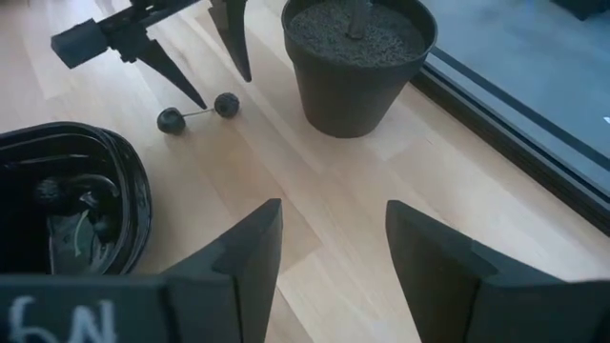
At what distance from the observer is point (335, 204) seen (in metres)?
0.264

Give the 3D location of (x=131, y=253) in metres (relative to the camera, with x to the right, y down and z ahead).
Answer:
(-0.107, 0.050, 0.189)

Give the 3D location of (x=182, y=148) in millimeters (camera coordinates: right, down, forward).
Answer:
(-115, -23, 290)

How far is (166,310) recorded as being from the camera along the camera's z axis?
40 millimetres

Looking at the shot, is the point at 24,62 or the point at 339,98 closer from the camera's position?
the point at 339,98

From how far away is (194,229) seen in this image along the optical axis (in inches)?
9.69

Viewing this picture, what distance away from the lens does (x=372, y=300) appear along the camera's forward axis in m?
0.221

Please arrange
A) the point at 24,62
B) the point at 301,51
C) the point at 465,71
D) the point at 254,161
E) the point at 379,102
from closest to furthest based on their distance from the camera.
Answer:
1. the point at 301,51
2. the point at 379,102
3. the point at 254,161
4. the point at 24,62
5. the point at 465,71

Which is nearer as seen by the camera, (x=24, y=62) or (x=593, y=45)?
(x=24, y=62)

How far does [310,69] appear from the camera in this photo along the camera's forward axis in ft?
0.782

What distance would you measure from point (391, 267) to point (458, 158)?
5.23 inches

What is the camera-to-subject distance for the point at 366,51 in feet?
0.812

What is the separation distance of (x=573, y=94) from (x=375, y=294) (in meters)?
1.825

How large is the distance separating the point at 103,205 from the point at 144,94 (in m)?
0.139

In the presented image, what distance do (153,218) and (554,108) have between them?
1.762 m

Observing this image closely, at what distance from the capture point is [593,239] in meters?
0.253

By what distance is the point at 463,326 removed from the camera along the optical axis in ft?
0.206

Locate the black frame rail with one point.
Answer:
(515, 106)
